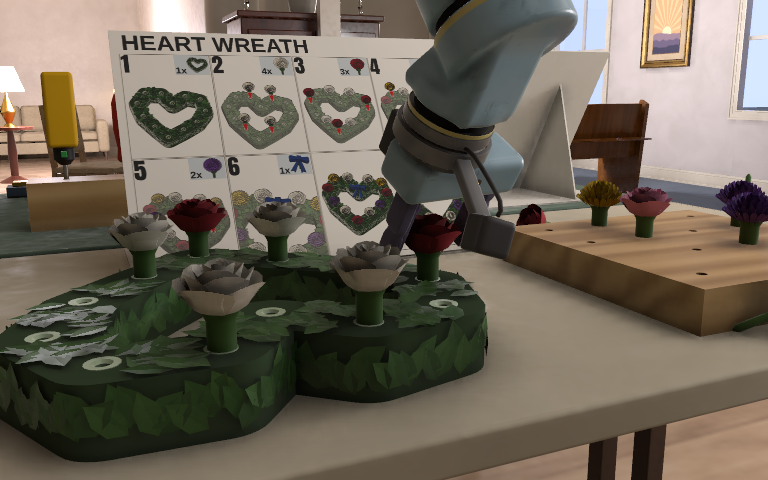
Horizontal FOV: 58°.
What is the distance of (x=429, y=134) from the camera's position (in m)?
0.458

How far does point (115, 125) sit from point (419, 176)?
2.387ft

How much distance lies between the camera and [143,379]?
1.239 feet

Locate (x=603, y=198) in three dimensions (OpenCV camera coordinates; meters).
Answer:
(0.249, -0.047, 0.793)

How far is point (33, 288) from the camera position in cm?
71.6

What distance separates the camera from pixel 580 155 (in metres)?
6.326

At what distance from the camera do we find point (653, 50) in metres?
7.937

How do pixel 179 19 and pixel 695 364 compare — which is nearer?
pixel 695 364

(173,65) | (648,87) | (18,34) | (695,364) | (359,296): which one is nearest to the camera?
(359,296)

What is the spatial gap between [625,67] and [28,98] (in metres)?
8.753

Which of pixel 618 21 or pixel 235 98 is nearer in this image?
pixel 235 98

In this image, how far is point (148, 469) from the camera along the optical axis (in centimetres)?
37.0

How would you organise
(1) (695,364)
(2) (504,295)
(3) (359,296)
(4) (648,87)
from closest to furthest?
(3) (359,296) → (1) (695,364) → (2) (504,295) → (4) (648,87)

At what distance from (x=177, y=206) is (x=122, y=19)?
1174.2 centimetres

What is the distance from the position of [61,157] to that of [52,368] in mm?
722

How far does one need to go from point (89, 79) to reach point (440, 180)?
11.899 metres

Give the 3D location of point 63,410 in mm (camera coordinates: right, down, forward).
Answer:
(-169, 90, 369)

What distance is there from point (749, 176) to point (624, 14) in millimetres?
8216

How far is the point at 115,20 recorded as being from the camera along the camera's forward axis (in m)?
11.106

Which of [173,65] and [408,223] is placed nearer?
[408,223]

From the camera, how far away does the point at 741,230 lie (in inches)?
28.37

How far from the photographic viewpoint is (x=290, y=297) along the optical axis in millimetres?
613

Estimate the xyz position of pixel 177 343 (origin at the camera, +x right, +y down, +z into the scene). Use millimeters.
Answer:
(-125, 63, 423)
